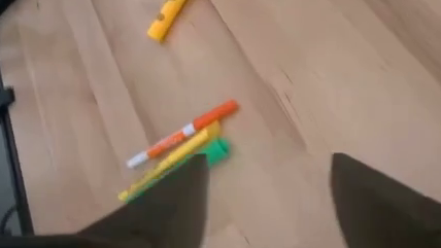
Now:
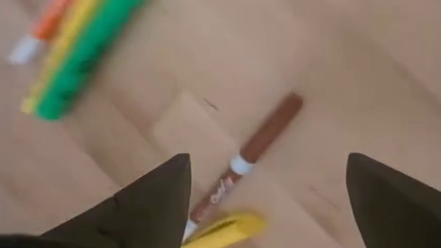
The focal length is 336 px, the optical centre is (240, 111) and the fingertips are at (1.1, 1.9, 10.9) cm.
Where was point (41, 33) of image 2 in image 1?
[151, 154]
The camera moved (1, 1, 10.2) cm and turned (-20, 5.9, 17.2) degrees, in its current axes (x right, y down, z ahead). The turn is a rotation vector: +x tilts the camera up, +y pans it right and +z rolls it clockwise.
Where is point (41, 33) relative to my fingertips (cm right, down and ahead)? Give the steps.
Match in image 1: (151, 154)
Lens distortion: small
With the camera's turn undone = (151, 154) rotated by (20, -5.9, -17.2) degrees = (112, 68)
Parallax in x = 112 - 41 = 71 px
Pixels from centre = 112 - 240 = -128 px
Depth = (focal length × move right - pixels from centre × move ahead) / parallax = (336 × 1 - (-128) × 10.2) / 71 = (336 - (-1305.6)) / 71 = 1641.6 / 71 = 23.1 cm
Right of the camera ≈ -13.8 cm
Down from the camera ≈ -5.4 cm
Offset = (right, down, depth) - fingertips = (-13.8, -5.4, 23.1) - (1.1, 1.9, 10.9) = (-14.9, -7.3, 12.2) cm
Between the fingers? no
